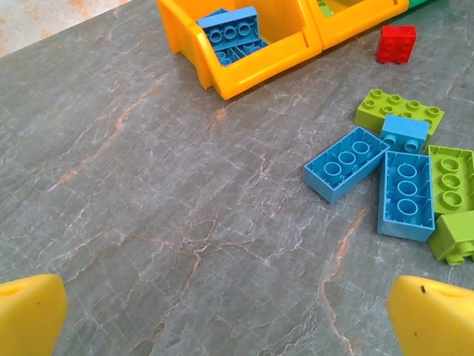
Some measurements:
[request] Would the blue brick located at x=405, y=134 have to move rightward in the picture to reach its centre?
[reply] No
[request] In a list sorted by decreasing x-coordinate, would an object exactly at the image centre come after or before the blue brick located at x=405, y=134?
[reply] After
